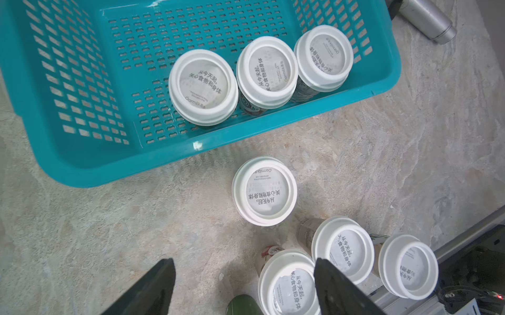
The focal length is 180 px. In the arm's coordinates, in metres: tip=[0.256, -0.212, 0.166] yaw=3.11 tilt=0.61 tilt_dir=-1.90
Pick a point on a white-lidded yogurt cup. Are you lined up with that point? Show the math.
White-lidded yogurt cup: pixel (202, 81)
Spot straight below the gripper: (223, 216)
Gap right in the image ≈ -0.029 m
Gap up in the image ≈ 0.140 m
Image right, in the arm's axes = (cos(yaw), sin(yaw)) = (cos(3.11), sin(3.11)) = (-1.000, 0.032)
Image up, in the arm's axes = (-sin(yaw), cos(yaw)) = (-0.032, -1.000)
Move = gap right × image right + gap up × image up = -0.029 × (-1.000, 0.032) + 0.140 × (-0.032, -1.000) = (0.025, -0.141) m
Goal = tip + move = (0.256, -0.212) + (0.025, -0.141) = (0.281, -0.353) m
Length of the move = √(0.025² + (-0.141)²) = 0.143 m
Lined up (within 0.02 m)? 0.143 ≥ 0.02, so no
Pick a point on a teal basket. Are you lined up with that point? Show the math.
Teal basket: pixel (88, 56)
Spot straight below the gripper: (223, 216)
Gap right in the image ≈ -0.154 m
Gap up in the image ≈ 0.174 m
Image right, in the arm's axes = (cos(yaw), sin(yaw)) = (cos(3.11), sin(3.11)) = (-1.000, 0.032)
Image up, in the arm's axes = (-sin(yaw), cos(yaw)) = (-0.032, -1.000)
Move = gap right × image right + gap up × image up = -0.154 × (-1.000, 0.032) + 0.174 × (-0.032, -1.000) = (0.148, -0.179) m
Goal = tip + move = (0.256, -0.212) + (0.148, -0.179) = (0.404, -0.391) m
Length of the move = √(0.148² + (-0.179)²) = 0.232 m
Lined up (within 0.02 m)? 0.232 ≥ 0.02, so no
